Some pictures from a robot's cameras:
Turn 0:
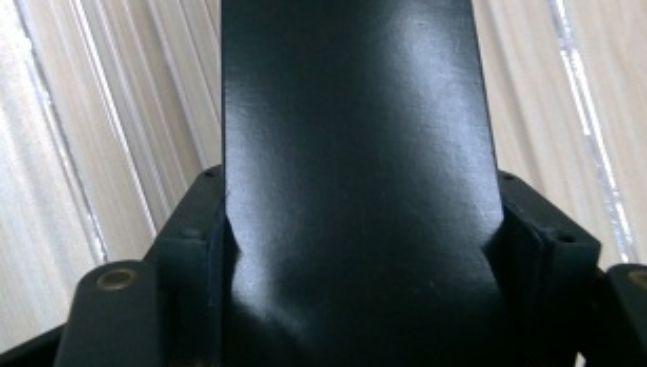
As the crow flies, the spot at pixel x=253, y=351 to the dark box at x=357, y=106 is 47 mm.
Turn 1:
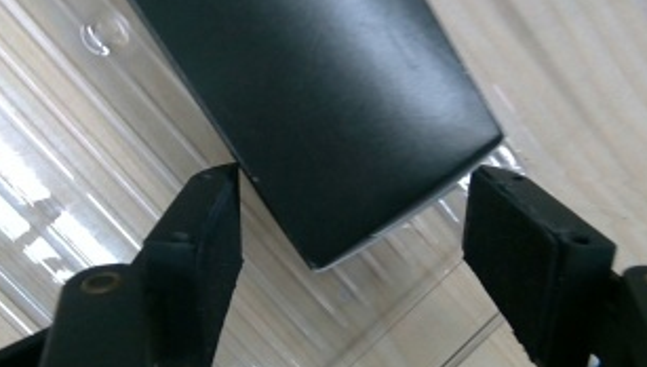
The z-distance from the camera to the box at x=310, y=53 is 94 mm.
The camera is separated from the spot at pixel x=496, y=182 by 92 mm.
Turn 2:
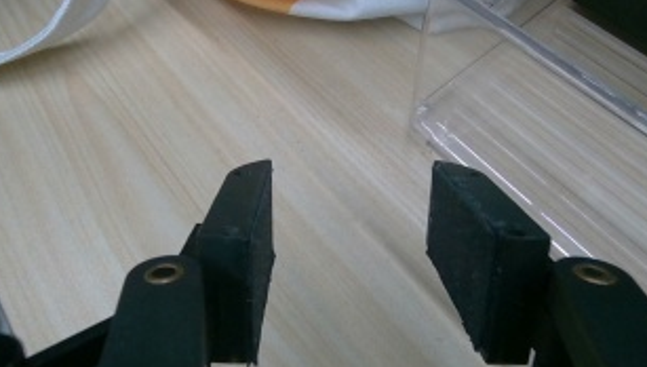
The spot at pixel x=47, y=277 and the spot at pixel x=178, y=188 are 59 mm apart.
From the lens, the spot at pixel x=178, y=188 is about 185 mm away.
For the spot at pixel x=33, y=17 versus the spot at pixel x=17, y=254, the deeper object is the spot at pixel x=33, y=17.
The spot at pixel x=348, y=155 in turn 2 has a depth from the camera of 185 mm.
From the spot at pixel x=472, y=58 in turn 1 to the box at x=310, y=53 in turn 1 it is 82 mm.
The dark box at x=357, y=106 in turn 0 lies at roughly 86 mm from the camera.
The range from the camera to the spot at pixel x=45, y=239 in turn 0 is 184 mm.
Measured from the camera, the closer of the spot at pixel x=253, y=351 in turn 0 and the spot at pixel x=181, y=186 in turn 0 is the spot at pixel x=253, y=351 in turn 0.
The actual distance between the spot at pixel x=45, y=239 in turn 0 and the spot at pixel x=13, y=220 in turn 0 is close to 14 mm.
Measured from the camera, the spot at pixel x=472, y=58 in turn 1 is 154 mm away.
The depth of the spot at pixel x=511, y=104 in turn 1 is 158 mm.
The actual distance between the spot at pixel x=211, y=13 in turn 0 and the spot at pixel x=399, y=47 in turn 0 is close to 135 mm.
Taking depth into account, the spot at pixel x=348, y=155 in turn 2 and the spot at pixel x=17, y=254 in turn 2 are 137 mm apart.
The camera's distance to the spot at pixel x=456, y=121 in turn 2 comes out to 186 mm.
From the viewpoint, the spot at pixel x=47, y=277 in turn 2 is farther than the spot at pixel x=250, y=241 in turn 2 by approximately 101 mm.
